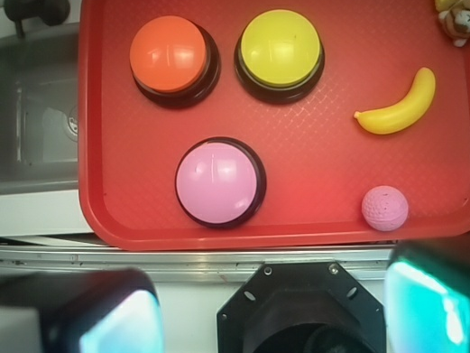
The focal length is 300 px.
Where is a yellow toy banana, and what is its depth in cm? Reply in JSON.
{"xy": [399, 106], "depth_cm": 27.1}
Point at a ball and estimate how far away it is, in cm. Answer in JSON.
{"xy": [385, 208], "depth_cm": 26.1}
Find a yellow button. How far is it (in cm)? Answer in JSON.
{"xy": [281, 49], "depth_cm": 25.4}
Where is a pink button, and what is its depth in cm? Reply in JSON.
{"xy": [216, 180], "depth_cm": 25.5}
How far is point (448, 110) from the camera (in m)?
0.295
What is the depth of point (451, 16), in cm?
28.0
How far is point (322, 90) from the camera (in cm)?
29.2
